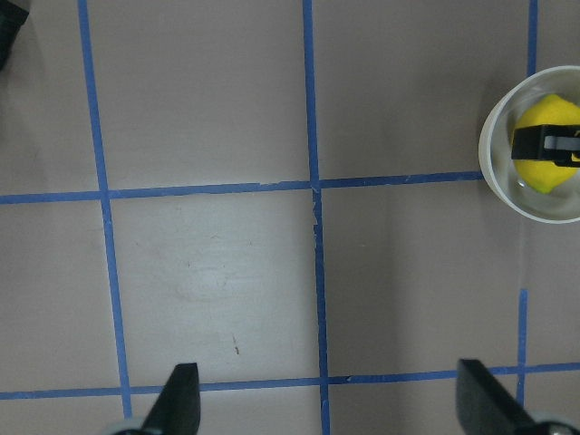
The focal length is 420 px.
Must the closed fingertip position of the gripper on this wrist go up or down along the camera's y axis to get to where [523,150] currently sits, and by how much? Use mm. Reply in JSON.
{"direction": "up", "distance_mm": 121}

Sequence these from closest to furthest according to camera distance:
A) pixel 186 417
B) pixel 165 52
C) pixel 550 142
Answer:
pixel 186 417 → pixel 550 142 → pixel 165 52

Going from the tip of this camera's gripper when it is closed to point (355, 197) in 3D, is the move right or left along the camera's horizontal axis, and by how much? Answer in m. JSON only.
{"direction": "right", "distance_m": 0.060}

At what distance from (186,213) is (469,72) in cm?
35.3

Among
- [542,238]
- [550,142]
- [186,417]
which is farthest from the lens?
[542,238]

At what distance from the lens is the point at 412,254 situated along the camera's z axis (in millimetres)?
490

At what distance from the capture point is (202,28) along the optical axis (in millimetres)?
452

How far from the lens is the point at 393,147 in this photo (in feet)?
1.549

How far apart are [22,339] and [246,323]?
0.879 ft

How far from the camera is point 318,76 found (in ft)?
1.510

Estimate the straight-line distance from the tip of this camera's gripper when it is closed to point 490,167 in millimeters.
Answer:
323

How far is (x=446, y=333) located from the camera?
504 mm

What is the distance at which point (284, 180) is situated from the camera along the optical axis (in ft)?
1.561

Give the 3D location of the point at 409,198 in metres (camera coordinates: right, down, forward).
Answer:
(0.133, -0.024, 0.481)

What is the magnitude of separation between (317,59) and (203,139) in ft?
0.501

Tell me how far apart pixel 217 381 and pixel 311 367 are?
0.115 m

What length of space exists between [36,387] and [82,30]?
0.420 m

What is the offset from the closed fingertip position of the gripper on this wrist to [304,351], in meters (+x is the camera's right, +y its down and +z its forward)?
(0.003, 0.101, 0.345)

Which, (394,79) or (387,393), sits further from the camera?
(387,393)

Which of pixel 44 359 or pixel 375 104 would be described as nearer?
pixel 375 104

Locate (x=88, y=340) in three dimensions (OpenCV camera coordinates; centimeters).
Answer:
(-24.3, 14.4, 50.0)

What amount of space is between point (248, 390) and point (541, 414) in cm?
36.4

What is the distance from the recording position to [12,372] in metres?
0.505

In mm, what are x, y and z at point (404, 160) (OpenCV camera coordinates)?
(127, -66, 474)

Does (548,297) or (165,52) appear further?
(548,297)

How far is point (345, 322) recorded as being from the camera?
0.501 metres

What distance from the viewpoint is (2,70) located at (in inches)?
17.93
